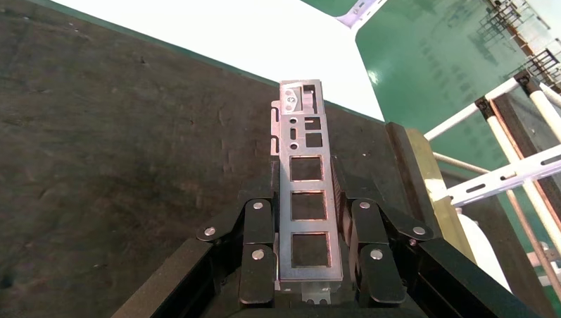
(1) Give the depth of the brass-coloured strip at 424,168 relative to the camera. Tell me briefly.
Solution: I'd estimate 33.1 cm.
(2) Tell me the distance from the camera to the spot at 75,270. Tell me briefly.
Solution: I'd estimate 15.0 cm.
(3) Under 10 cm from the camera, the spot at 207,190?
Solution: no
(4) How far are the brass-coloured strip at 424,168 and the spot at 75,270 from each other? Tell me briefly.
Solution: Straight line: 31.8 cm.
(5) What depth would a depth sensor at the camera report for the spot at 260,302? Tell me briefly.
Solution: Roughly 7.9 cm.
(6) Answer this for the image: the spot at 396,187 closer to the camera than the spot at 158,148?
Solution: no
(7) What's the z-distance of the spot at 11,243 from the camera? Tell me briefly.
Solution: About 14.3 cm.
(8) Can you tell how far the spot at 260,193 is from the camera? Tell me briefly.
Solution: Close to 13.2 cm.
